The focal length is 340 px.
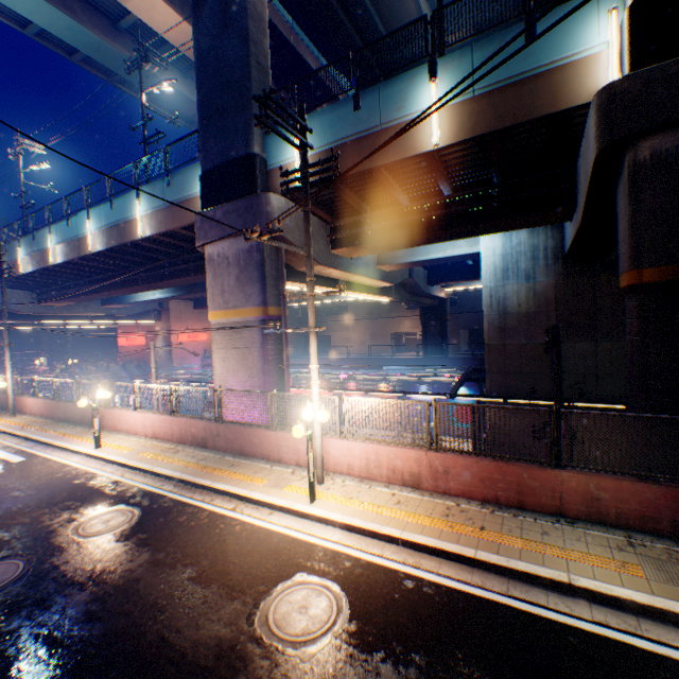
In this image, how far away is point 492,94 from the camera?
30.5 ft

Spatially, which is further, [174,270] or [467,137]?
[174,270]

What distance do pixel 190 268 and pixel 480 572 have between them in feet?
68.5

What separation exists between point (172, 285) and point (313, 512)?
21.7 m

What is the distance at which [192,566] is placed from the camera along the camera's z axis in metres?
6.38

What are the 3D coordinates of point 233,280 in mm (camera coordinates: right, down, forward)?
(-4173, -2328, 13422)

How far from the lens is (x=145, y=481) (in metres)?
10.3

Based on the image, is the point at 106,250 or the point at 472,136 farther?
the point at 106,250

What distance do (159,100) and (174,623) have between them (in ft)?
123

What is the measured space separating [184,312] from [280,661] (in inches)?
1792

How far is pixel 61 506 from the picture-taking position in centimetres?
895

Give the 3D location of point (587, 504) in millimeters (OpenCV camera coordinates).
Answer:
(4911, 3271, 6730)

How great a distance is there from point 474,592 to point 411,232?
39.8ft

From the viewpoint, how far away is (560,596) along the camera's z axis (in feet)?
17.2

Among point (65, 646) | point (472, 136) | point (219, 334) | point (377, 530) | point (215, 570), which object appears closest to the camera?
point (65, 646)

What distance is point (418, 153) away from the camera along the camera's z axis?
10367mm

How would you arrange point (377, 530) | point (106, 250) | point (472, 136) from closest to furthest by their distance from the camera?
point (377, 530) < point (472, 136) < point (106, 250)

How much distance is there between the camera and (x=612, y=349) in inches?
601

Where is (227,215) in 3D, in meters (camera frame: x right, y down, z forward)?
(-4.39, -4.85, 13.31)

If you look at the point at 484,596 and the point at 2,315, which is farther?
the point at 2,315

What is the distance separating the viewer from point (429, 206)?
538 inches

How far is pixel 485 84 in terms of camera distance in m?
9.34

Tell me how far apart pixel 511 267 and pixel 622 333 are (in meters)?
5.50
